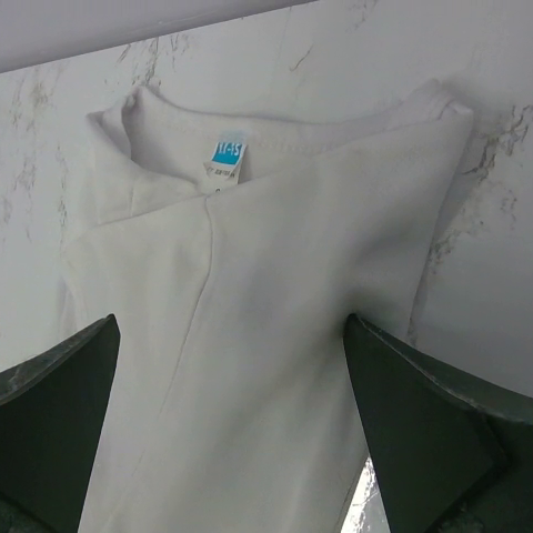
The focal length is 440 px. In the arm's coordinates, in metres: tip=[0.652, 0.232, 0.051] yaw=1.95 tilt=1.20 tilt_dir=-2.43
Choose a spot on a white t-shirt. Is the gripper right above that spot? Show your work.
White t-shirt: pixel (232, 288)
Spot straight below the gripper: (274, 331)
Gap right in the picture ≈ -0.020 m
Gap up in the picture ≈ 0.019 m
Picture right, in the arm's axes = (cos(yaw), sin(yaw)) = (cos(1.95), sin(1.95)) = (-0.370, 0.929)
Picture up, in the arm's axes = (-sin(yaw), cos(yaw)) = (-0.929, -0.370)
Move = gap right * picture right + gap up * picture up = -0.020 * (-0.370, 0.929) + 0.019 * (-0.929, -0.370) = (-0.010, -0.026) m
Goal = tip + move = (0.652, 0.232) + (-0.010, -0.026) = (0.642, 0.206) m
Distance to move = sqrt((-0.010)^2 + (-0.026)^2) = 0.028 m
Lined up (within 0.02 m)? 0.028 >= 0.02, so no
